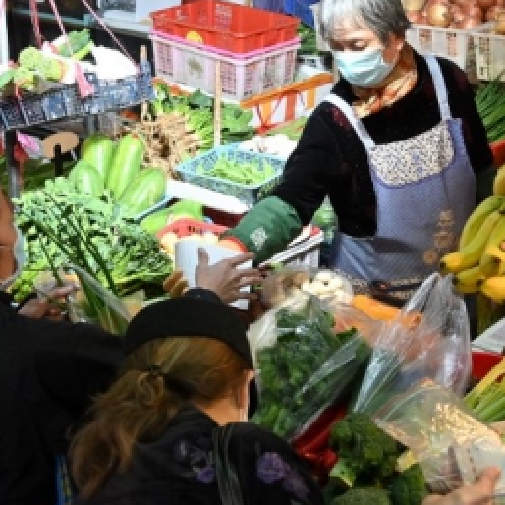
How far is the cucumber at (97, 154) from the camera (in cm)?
568.4
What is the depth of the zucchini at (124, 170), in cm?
558.6
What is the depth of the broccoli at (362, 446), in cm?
206.1
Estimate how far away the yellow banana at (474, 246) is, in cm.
261.9
